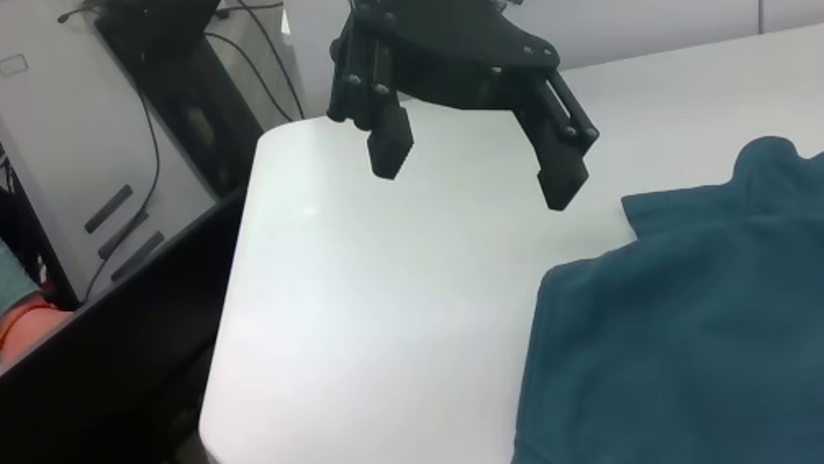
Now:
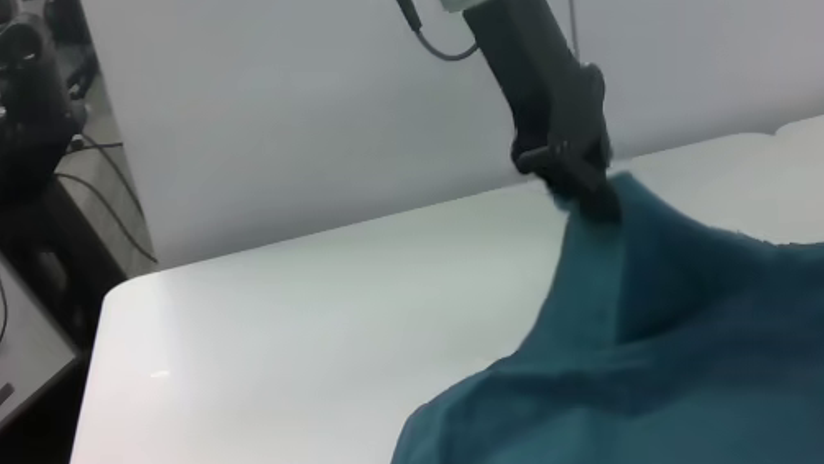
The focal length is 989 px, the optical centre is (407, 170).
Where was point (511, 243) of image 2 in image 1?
[671, 107]
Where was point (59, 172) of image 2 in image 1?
[209, 32]
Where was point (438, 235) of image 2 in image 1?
[592, 96]
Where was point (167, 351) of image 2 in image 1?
[318, 192]
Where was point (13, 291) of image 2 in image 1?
[165, 144]
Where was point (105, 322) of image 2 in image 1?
[258, 162]
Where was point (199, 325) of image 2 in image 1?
[348, 170]
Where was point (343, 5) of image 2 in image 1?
out of view
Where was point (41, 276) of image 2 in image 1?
[190, 132]
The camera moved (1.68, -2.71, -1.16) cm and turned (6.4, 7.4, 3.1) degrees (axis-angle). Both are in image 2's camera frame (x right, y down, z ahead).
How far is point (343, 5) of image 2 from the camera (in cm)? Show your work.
Match in image 1: out of view, so can't triangulate
Depth by eye: about 76.7 cm
